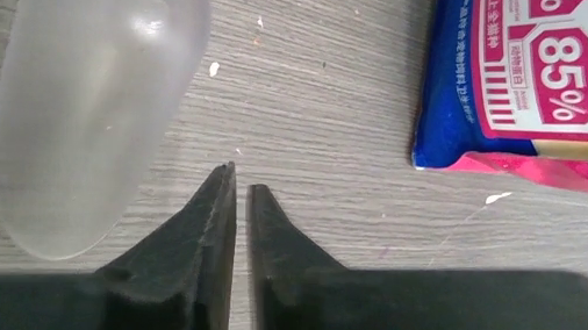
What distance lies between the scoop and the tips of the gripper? 8.1cm
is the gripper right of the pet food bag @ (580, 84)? No
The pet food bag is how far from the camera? 19.4cm
